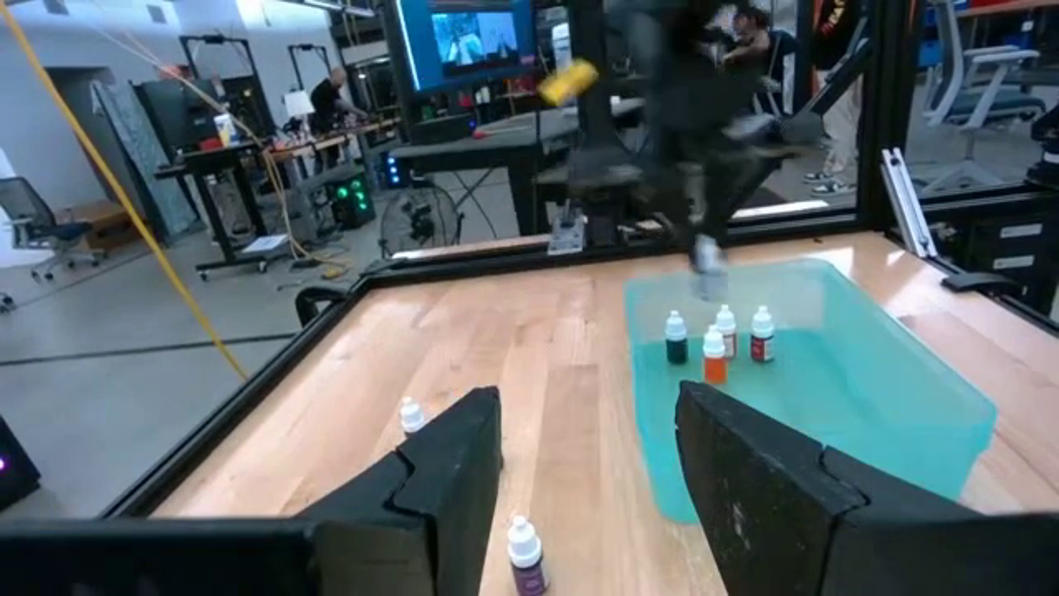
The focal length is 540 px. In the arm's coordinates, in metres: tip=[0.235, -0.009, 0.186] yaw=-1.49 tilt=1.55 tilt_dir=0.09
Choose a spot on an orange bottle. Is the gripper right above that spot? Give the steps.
Orange bottle: at (715, 365)
Where the gripper would land: below the picture
Gap right in the picture ~ 0.115 m
Gap up in the picture ~ 0.297 m
Picture right, in the arm's axes = (cos(yaw), sin(yaw)) = (cos(-1.49), sin(-1.49)) = (0.081, -0.997)
Picture up, in the arm's axes = (-sin(yaw), cos(yaw)) = (0.997, 0.081)
Move = gap right * picture right + gap up * picture up = 0.115 * (0.081, -0.997) + 0.297 * (0.997, 0.081) = (0.305, -0.091) m
New position = tip + move = (0.235, -0.009) + (0.305, -0.091) = (0.540, -0.100) m
Distance to move = sqrt(0.305**2 + (-0.091)**2) = 0.318 m
Lined up (within 0.02 m)? 0.318 >= 0.02, so no
